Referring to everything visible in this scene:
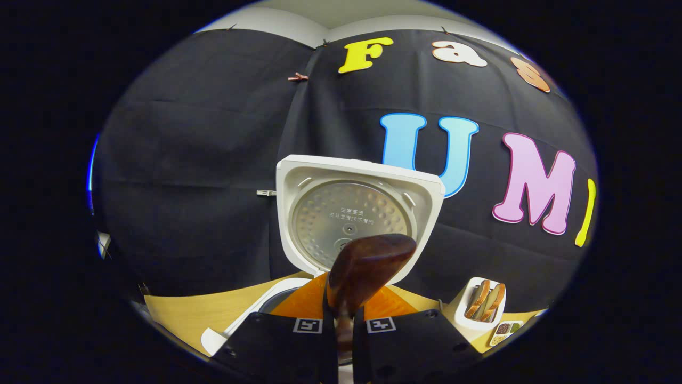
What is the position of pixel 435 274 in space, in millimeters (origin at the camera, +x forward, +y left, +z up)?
(447, -311, -297)

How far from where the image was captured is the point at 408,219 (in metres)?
0.21

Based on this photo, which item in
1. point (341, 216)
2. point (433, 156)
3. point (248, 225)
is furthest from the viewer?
point (248, 225)

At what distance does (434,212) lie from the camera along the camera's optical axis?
18.9cm

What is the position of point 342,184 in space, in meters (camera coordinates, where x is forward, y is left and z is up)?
(0.212, -0.001, 0.017)

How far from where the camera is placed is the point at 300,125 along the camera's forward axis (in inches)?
27.15

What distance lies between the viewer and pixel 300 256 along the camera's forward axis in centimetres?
26.9

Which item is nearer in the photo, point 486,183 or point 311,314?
point 311,314

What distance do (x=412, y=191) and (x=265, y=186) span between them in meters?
0.86

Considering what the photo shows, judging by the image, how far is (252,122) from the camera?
0.75 meters

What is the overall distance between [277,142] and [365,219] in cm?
74.4

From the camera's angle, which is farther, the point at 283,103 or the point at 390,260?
the point at 283,103

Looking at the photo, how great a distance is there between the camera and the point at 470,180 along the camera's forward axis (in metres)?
0.38

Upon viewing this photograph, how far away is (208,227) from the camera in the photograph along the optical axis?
0.66 m

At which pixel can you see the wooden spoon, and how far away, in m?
[367,264], 0.062 m

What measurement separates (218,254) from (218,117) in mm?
830

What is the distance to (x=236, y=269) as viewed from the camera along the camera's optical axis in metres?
0.83

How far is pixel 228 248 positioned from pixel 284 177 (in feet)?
2.90
